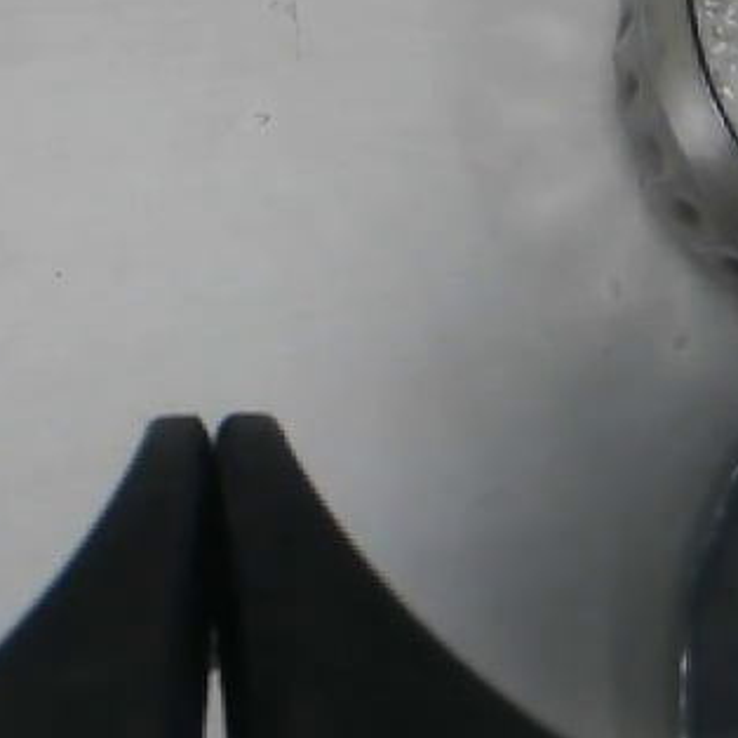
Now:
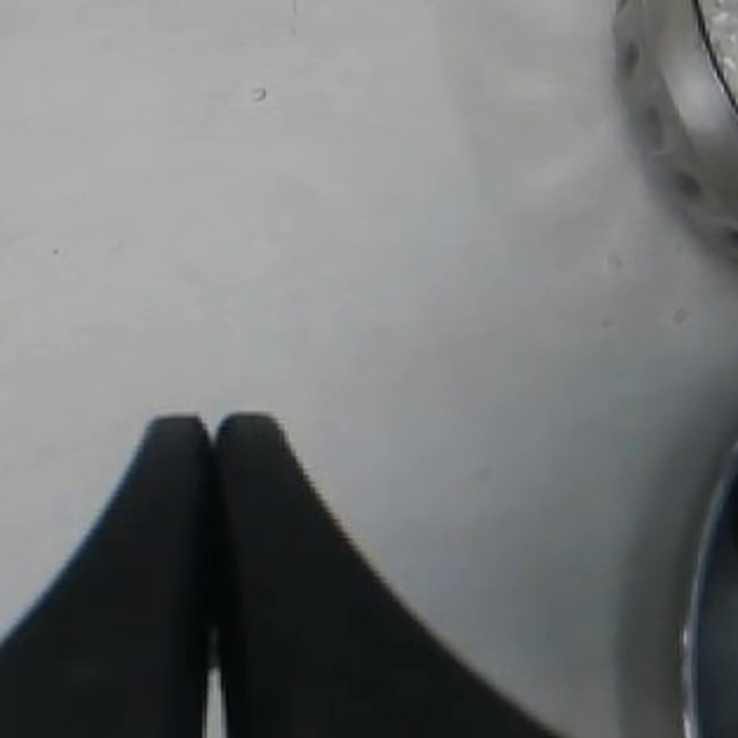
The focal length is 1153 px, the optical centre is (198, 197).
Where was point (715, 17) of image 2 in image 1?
[714, 47]
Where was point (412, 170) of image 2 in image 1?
[413, 195]
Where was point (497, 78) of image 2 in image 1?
[497, 105]
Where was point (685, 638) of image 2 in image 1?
[683, 665]
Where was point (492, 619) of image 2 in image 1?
[490, 645]
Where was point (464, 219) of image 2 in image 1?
[464, 245]
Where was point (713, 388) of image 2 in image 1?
[712, 416]
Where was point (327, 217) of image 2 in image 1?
[328, 241]
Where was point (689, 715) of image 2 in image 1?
out of view
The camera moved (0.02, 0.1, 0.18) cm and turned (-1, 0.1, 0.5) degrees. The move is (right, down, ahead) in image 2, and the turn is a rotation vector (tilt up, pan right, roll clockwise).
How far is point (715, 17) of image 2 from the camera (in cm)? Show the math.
Same point in image 1: (714, 47)
Lens distortion: small
Corrected for the turn = (714, 47) rotated by (1, -0.1, -0.5) degrees = (711, 22)
Shift in y = 22 - 17 = 5 px, too small to triangulate
Estimated depth ≈ 26.8 cm
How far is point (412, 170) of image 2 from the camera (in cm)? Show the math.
Same point in image 1: (413, 195)
Lens distortion: small
Corrected for the turn = (413, 195) rotated by (1, -0.1, -0.5) degrees = (411, 173)
Shift in y = 173 - 170 = 3 px, too small to triangulate
Estimated depth ≈ 30.4 cm
